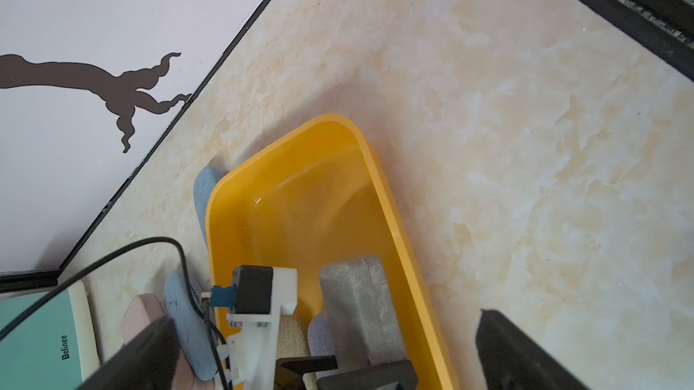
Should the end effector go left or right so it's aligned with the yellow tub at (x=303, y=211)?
Pretty sure it's left.
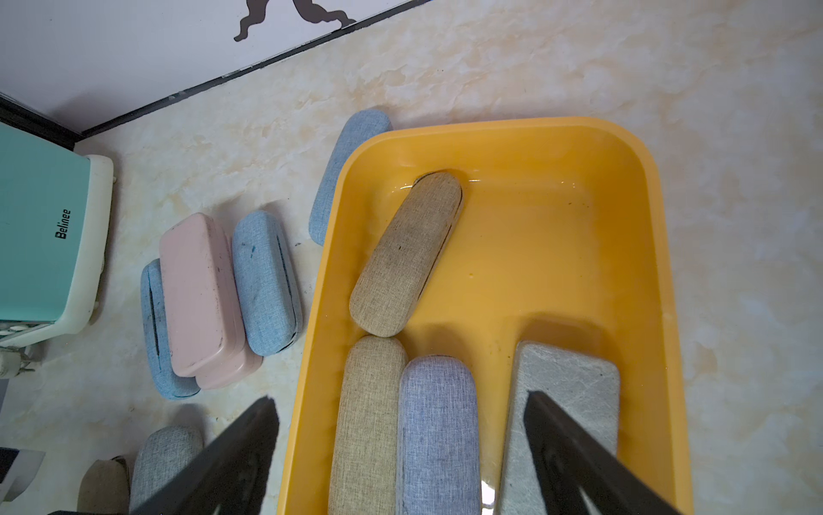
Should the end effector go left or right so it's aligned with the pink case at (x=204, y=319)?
Pretty sure it's left.
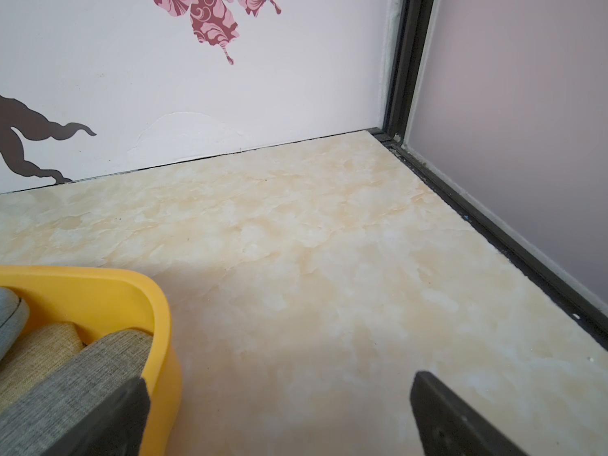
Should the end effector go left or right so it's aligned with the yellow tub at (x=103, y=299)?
Pretty sure it's left.
